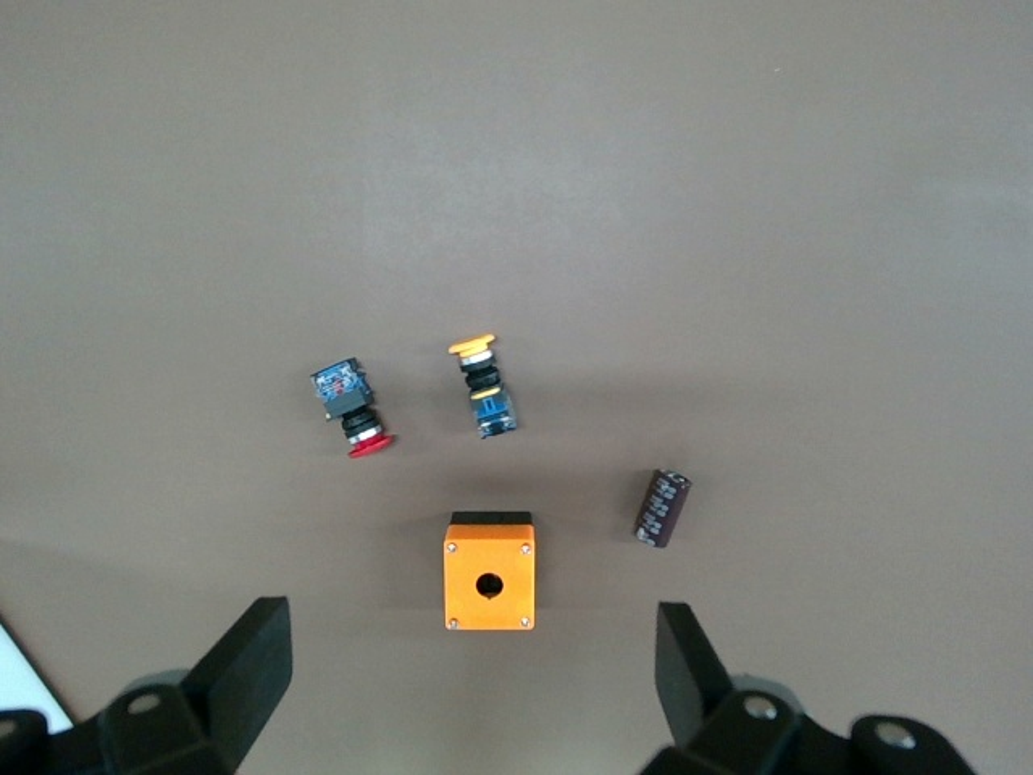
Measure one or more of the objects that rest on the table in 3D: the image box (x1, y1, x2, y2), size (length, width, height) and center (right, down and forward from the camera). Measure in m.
1. orange box: [442, 512, 536, 630], [0.081, 0.071, 0.063], [-0.021, 0.150, 0.531] m
2. black cylindrical capacitor: [634, 470, 691, 547], [0.065, 0.028, 0.029], [0.125, 0.102, 0.541] m

